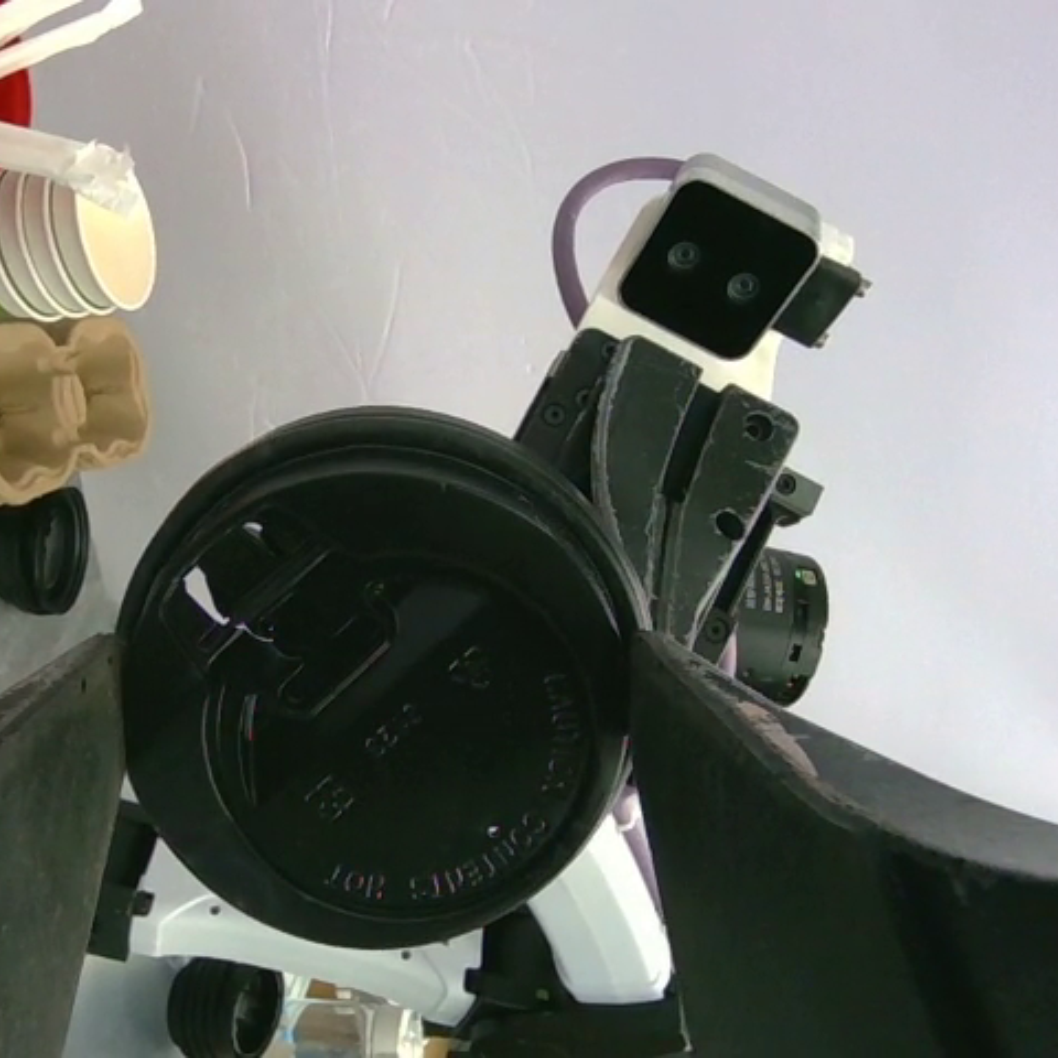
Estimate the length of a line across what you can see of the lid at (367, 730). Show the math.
Physical size ≈ 8.6 cm
Opposite edges: (344, 943), (403, 411)
Size in the image = √((403 − 344)² + (943 − 411)²) = 535 px
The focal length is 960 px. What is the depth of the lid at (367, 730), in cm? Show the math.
Distance = focal length × physical size / size in the image = 960 × 8.6 / 535 = 15.4 cm
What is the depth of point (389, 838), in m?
0.151
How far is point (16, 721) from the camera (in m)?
0.104
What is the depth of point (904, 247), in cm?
66.7
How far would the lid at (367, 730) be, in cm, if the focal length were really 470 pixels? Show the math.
Distance = focal length × physical size / size in the image = 470 × 8.6 / 535 = 7.6 cm
